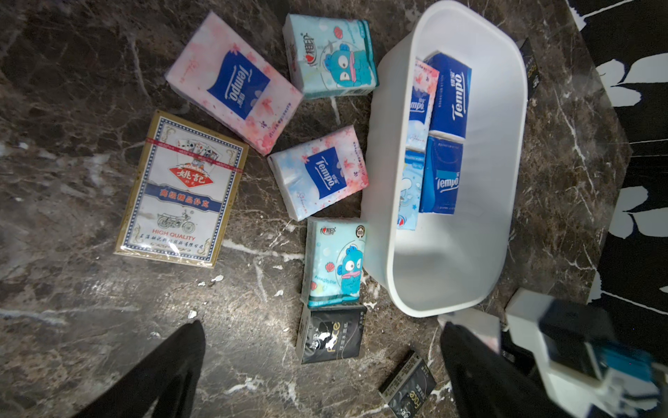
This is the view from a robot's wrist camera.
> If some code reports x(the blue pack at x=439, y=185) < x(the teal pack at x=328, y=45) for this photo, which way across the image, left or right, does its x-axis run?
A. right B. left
B. left
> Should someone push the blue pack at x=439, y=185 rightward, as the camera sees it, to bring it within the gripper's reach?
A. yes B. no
B. no
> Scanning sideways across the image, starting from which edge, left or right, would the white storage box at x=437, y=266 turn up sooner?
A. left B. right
B. right
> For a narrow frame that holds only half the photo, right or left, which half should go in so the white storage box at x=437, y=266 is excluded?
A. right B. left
B. left
